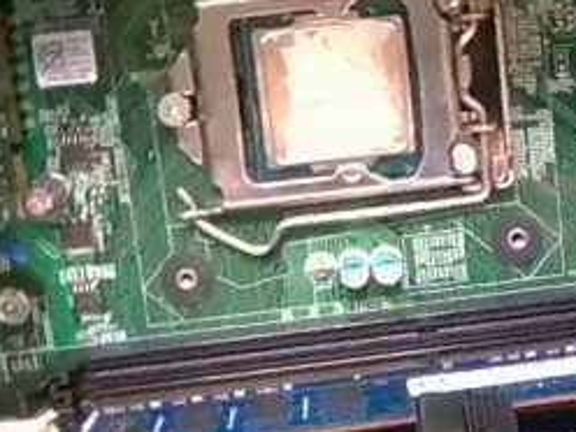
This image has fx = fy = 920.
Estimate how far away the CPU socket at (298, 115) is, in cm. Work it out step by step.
Real size ≈ 7.3 cm
Opposite edges: (176, 134), (505, 85)
Apparent size = √((505 − 176)² + (134 − 85)²) = 333 px
Depth = focal length × real size / apparent size = 920 × 7.3 / 333 = 20.2 cm
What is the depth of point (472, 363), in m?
0.20
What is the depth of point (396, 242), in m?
0.21
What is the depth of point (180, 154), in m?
0.20
